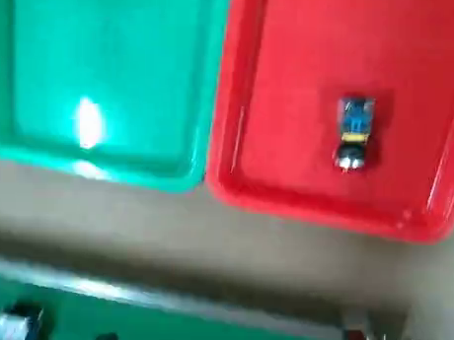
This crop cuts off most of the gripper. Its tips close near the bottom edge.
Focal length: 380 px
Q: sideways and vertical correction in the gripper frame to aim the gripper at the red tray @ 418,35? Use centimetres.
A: It's 16.7 centimetres right and 18.8 centimetres up.
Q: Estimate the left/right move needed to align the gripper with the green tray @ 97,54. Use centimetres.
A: 16.1 centimetres left, roughly.
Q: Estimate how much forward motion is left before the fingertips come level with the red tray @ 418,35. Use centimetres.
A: Roughly 23.6 centimetres ahead of the tips.
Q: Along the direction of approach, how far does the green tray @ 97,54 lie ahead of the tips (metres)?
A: About 0.273 metres.
